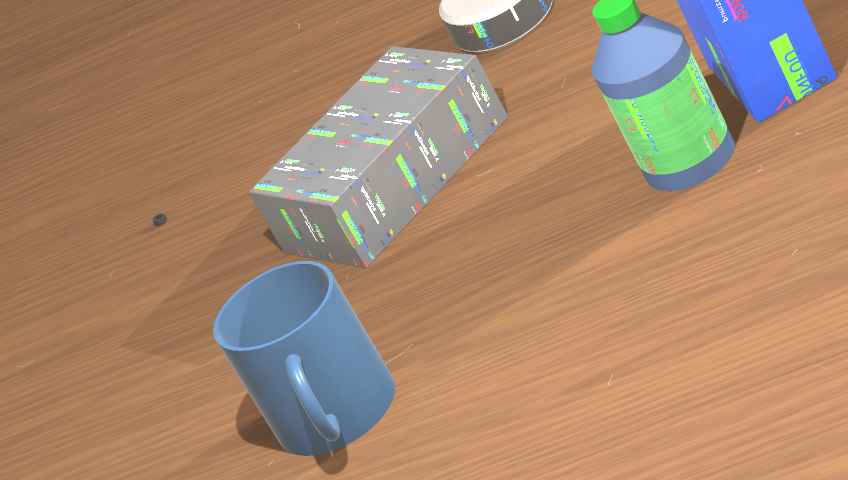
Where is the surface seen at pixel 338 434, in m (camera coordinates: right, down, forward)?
(-0.056, 0.127, 2.038)

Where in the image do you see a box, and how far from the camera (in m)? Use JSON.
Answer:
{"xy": [379, 155], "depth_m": 2.229}

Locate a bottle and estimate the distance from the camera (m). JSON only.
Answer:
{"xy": [659, 97], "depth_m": 2.092}

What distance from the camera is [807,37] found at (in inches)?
84.10

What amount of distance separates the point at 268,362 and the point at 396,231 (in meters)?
0.247

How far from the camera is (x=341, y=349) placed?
2046 millimetres

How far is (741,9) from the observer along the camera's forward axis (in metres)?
2.113

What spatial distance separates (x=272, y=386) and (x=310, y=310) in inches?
3.37

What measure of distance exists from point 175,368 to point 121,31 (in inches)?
21.90

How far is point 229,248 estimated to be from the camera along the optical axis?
2.342 m

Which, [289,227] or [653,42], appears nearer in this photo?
[653,42]

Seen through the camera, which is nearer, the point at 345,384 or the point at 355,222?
the point at 345,384

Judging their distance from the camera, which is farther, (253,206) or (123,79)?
(123,79)

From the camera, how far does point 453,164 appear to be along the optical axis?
227.9cm

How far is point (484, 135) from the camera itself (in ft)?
7.536

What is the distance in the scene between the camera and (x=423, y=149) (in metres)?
2.257

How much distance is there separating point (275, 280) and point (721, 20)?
1.149 ft

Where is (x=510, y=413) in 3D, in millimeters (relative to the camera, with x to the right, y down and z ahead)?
(56, 113, 2017)

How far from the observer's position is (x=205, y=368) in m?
2.224
